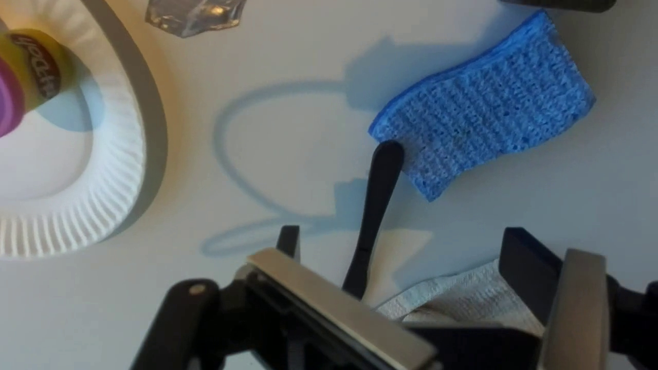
<question>By what amount is the spot at pixel (40,247) deeper than the spot at pixel (175,331)? Measure in inches. No need to be exact.</question>
<answer>roughly 7 in</answer>
<question>Compare the spot at pixel (372,174) with the spot at pixel (114,295): which one is closer to the camera?</question>
<answer>the spot at pixel (372,174)</answer>
<question>Between the spot at pixel (538,61) and the spot at pixel (379,212), what's closest to the camera?</question>
<answer>the spot at pixel (538,61)</answer>
<question>Tell me how far into the scene the spot at pixel (323,341) sits, measured from the camera. Measure in inches. No need to be exact.</question>
<answer>roughly 3 in</answer>
<question>Measure the straight-line distance from the spot at pixel (323,341) to the spot at pixel (372,174). Measure in inches. No need to be exact.</question>
<answer>roughly 6 in</answer>
<question>Can you estimate how far the spot at pixel (175,331) is from the spot at pixel (40,247)? Measure in inches. No need to be exact.</question>
<answer>roughly 10 in</answer>
